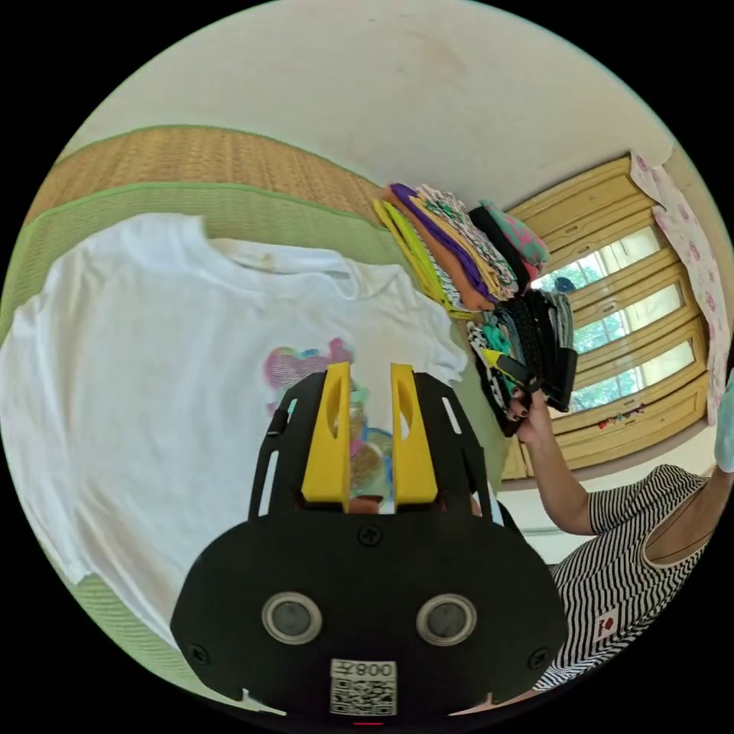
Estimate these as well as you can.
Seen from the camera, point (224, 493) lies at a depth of 136 mm.
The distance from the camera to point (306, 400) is 94 mm.
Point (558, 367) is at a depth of 734 mm.
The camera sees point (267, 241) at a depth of 240 mm.
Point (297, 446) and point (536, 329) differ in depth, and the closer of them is point (297, 446).
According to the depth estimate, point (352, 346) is 287 mm from the camera.
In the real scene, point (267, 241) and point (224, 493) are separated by 297 mm, point to point.
